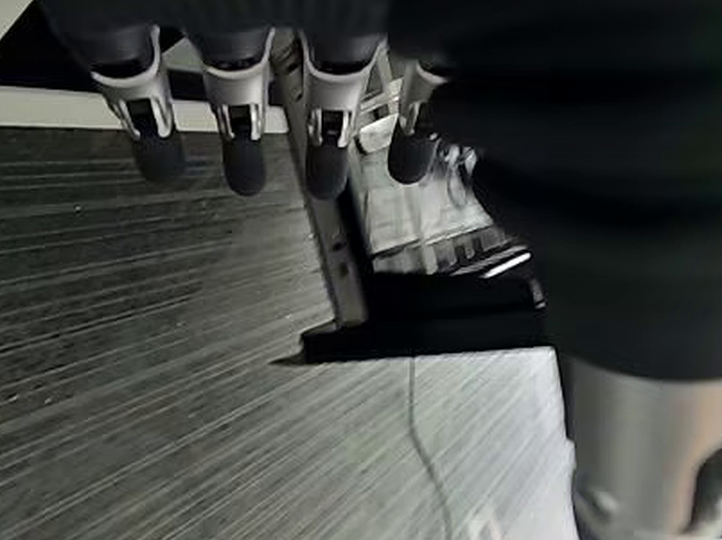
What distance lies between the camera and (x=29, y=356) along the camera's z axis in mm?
622

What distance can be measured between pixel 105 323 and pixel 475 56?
0.731 metres

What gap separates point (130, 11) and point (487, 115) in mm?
52

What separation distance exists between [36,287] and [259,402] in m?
0.387

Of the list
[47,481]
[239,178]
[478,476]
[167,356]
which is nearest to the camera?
[239,178]

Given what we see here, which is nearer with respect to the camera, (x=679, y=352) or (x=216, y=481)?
(x=679, y=352)

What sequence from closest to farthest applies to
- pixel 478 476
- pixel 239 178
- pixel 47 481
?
pixel 239 178 < pixel 47 481 < pixel 478 476

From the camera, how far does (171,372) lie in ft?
2.530

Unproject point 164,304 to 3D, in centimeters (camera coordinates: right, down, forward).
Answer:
(-28.5, 4.9, 78.1)

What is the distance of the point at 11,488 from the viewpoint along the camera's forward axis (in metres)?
0.581

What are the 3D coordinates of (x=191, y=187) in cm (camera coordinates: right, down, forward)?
(-26.5, -12.7, 86.0)

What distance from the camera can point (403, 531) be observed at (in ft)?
3.771

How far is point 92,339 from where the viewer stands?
0.685 metres

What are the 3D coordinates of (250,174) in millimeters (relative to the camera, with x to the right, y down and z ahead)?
(-37, -31, 183)

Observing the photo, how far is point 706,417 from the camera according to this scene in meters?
0.077

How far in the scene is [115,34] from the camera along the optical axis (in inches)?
3.68

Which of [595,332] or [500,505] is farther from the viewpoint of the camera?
[500,505]

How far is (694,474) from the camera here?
0.084 meters

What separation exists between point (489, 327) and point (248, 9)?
278 millimetres

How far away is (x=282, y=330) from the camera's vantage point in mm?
966

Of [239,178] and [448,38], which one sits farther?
[239,178]

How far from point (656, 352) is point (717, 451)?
0.073ft

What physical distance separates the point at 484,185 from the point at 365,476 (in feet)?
3.573
